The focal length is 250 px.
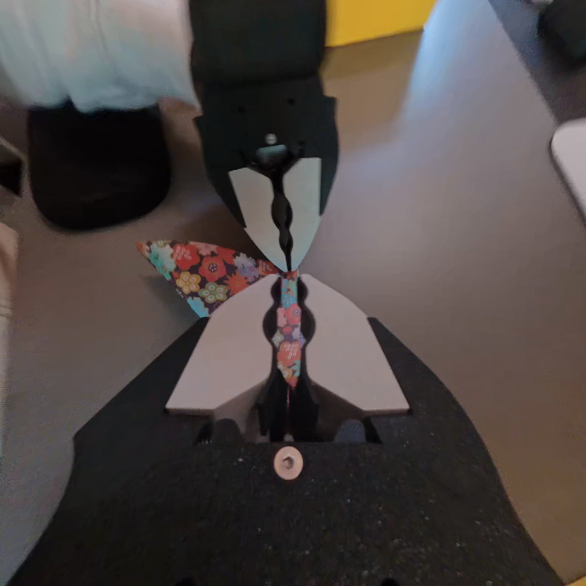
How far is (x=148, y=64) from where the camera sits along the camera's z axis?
0.587ft

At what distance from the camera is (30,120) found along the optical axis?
241mm

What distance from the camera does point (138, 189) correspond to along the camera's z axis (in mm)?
230

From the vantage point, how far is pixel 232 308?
0.10m

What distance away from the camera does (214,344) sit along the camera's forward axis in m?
0.08

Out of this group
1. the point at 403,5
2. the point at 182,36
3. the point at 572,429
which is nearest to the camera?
the point at 182,36

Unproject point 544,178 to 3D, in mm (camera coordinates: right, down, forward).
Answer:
(257, -117, 252)

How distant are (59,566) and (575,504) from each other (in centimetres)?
31.4

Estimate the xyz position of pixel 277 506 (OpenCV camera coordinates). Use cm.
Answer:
(-0.3, 3.8, 4.4)

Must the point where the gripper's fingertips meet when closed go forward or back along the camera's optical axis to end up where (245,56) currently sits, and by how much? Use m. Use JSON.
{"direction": "back", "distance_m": 0.072}

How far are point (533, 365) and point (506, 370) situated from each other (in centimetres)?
2.4

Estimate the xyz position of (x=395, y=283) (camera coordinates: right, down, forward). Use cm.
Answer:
(9.4, -0.9, 22.7)

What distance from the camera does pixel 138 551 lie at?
1.54 inches

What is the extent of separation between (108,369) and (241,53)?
9.28 inches

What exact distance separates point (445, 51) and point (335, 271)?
30.7 cm

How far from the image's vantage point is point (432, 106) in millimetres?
273

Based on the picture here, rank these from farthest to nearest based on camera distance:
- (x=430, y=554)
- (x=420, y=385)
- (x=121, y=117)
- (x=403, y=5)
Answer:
(x=403, y=5) → (x=121, y=117) → (x=420, y=385) → (x=430, y=554)

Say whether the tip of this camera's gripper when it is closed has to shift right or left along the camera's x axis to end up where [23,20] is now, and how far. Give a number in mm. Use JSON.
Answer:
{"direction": "left", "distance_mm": 184}

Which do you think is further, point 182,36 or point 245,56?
point 182,36

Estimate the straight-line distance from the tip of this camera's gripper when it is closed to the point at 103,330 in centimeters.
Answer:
18.2

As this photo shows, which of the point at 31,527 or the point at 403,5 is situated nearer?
the point at 31,527

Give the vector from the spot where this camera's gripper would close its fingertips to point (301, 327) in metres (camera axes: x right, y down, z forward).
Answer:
(0.005, 0.023, -0.037)

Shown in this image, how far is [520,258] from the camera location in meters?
0.23

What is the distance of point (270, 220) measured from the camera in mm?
188

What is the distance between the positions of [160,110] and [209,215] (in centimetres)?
14.2

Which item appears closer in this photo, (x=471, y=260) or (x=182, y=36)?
(x=182, y=36)

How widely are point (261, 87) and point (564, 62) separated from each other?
39.5cm
